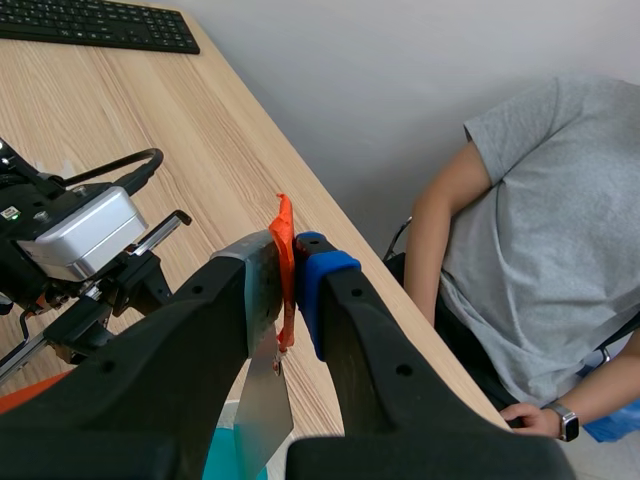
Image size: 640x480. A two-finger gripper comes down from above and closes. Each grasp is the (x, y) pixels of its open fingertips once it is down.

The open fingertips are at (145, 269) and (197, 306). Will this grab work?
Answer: No

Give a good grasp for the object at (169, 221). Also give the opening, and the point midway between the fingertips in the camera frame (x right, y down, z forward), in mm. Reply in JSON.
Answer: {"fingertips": [[151, 228], [184, 251]], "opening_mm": 33, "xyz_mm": [-125, 2, 308]}

